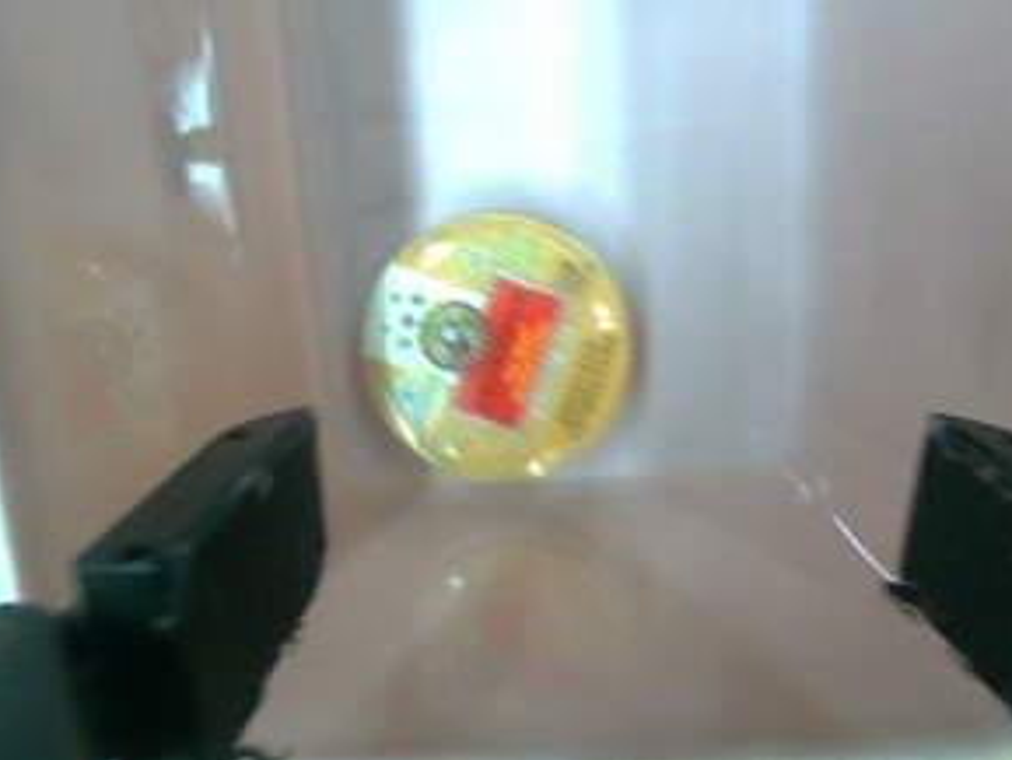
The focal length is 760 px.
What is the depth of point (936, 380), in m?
0.225
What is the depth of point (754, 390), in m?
0.226
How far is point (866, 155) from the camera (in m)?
0.210
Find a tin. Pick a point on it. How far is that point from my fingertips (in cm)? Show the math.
Where the fingertips would meet: pixel (598, 464), depth ≈ 11.2 cm
Tin: pixel (498, 348), depth ≈ 20.5 cm
Ahead = object depth - fingertip depth = 20.5 - 11.2 = 9.3 cm
Right of the fingertips ≈ -1.9 cm
Down from the fingertips ≈ -2.6 cm
Total distance = √(ahead² + right² + down²) = √(9.3² + (-1.9)² + (-2.6)²) = 9.8 cm
